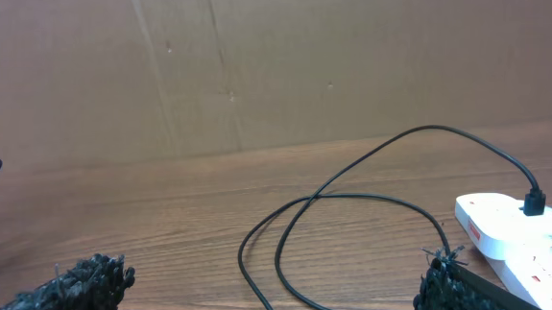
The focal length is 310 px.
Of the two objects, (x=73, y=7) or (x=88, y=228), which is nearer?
(x=88, y=228)

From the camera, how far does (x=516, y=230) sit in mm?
263

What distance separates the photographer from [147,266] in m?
0.382

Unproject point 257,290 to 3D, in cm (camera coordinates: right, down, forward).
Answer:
(-1.8, 13.6, 31.2)

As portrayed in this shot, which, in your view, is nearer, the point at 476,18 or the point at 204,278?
the point at 204,278

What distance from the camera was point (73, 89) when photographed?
650mm

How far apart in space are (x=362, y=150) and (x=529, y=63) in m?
0.316

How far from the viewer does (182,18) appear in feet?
1.866

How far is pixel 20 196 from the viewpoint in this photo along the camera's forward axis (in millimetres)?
648

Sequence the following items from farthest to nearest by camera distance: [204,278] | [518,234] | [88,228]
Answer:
[88,228] → [204,278] → [518,234]

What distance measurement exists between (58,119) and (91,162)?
0.116 m

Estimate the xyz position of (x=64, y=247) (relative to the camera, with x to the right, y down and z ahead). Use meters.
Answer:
(-0.308, 0.135, 0.450)

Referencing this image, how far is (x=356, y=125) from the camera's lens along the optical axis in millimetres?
611

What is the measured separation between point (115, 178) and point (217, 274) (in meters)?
0.400

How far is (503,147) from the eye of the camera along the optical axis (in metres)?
0.494

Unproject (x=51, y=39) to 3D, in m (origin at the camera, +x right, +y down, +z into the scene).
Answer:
(-0.442, -0.227, 0.611)

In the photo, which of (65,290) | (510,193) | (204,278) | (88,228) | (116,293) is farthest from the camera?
(88,228)

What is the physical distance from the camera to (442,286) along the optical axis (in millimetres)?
86

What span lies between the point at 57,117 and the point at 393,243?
28.35 inches

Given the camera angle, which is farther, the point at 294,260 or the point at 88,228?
the point at 88,228

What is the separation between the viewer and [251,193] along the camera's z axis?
1.633 ft

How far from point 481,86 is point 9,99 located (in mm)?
956

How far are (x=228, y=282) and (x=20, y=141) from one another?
682 mm
